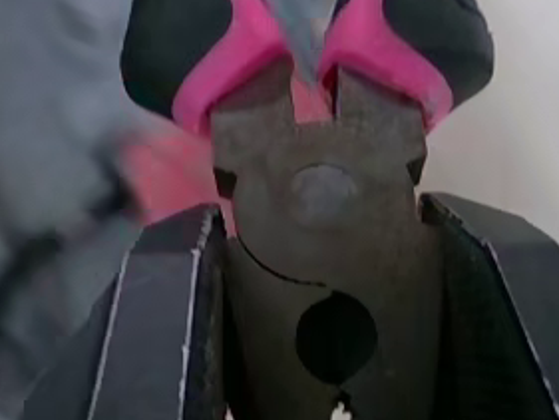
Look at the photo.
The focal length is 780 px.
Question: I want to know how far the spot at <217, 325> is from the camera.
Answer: 79 millimetres.

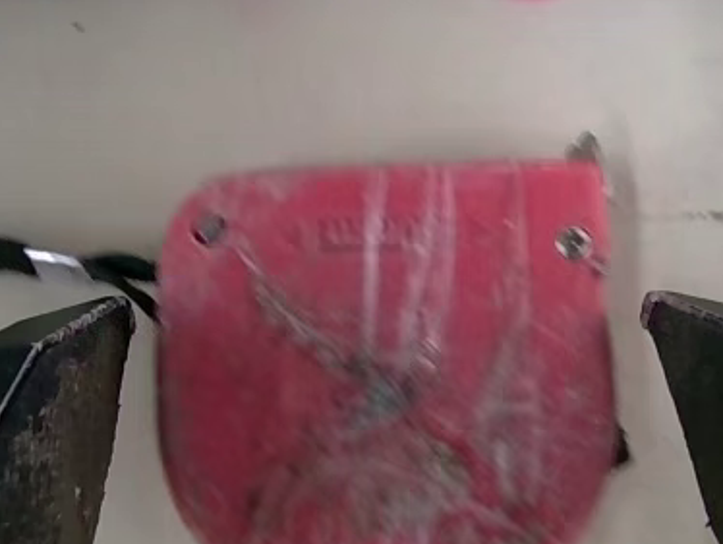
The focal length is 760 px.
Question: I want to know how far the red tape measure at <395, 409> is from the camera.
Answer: 90 millimetres.

